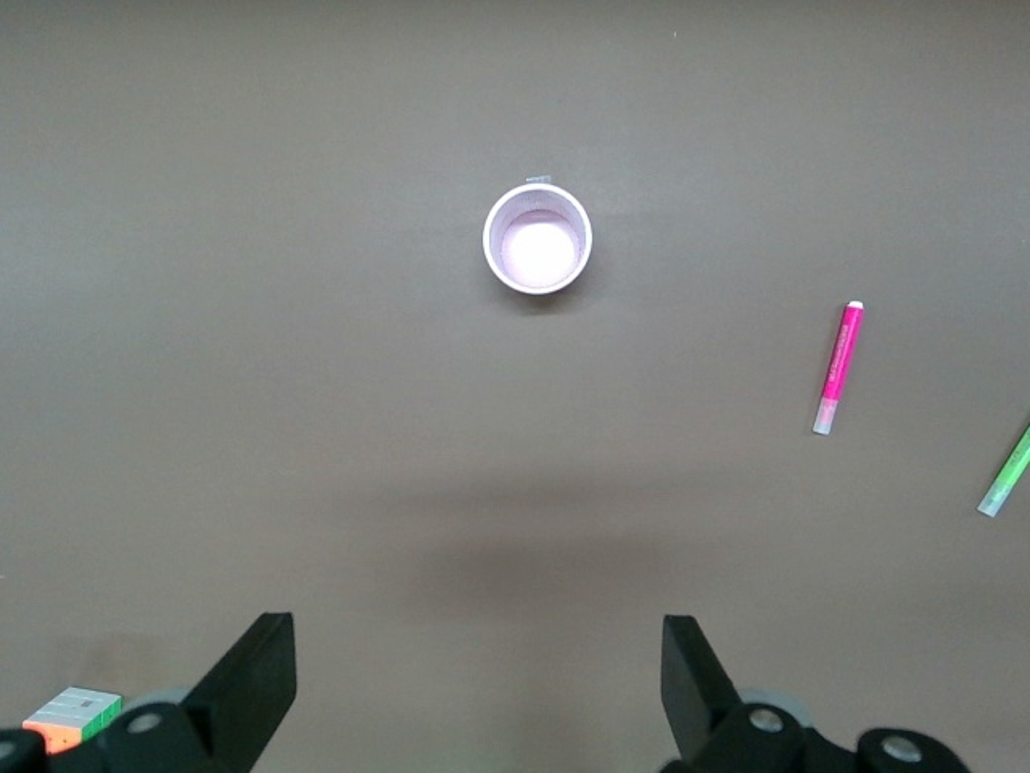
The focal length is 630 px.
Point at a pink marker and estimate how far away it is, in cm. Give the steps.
Pixel: (853, 313)
Edge pixels: (822, 434), (856, 301)
Apparent size = sqrt((856 - 822)^2 + (434 - 301)^2) = 137 px
Actual size ≈ 13.1 cm
Depth = focal length * actual size / apparent size = 630 * 13.1 / 137 = 60.2 cm
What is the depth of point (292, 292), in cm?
61.8
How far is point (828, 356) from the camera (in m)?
0.606
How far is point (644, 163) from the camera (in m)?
0.586
